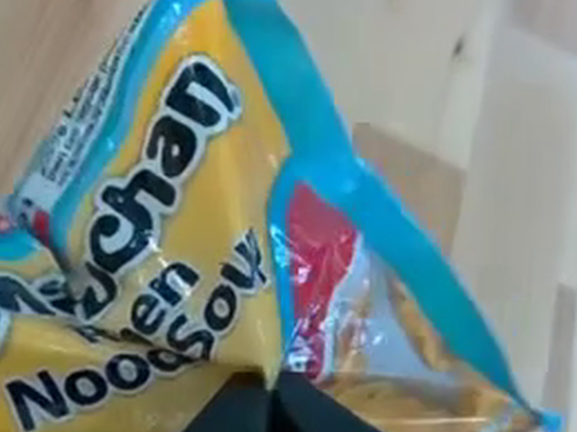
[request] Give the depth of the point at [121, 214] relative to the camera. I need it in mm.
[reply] Depth: 118 millimeters.
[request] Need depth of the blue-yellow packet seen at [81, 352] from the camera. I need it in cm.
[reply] Around 10.8 centimeters.
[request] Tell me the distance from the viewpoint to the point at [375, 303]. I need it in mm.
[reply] 142 millimeters or so.
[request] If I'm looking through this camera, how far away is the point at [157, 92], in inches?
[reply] 4.8 inches, roughly.
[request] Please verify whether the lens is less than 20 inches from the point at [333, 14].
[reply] yes
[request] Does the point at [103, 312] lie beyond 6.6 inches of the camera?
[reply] no
